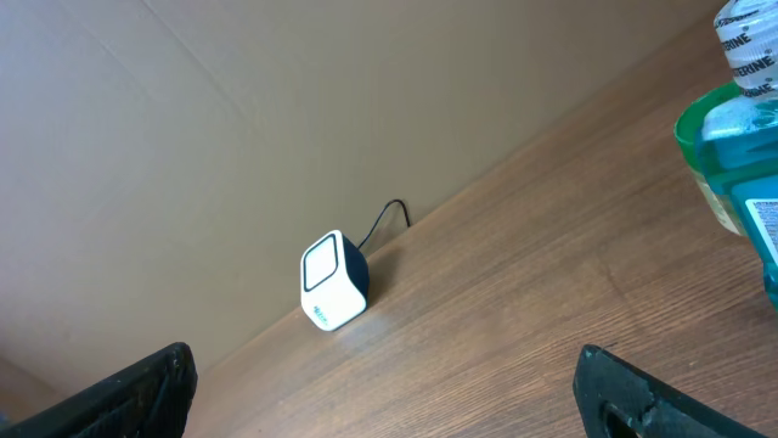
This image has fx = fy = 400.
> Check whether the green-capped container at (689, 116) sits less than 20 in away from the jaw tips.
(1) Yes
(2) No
1
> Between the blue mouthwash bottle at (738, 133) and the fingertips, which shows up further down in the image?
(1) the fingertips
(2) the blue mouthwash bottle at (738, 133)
1
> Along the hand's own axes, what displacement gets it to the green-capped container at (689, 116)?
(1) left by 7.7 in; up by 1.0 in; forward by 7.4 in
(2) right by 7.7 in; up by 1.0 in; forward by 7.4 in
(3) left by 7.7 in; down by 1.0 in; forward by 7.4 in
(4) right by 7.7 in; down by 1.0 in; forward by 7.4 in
2
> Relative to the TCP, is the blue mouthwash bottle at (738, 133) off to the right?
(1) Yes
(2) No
1
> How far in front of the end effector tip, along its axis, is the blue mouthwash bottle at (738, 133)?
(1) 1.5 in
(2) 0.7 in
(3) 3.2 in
3
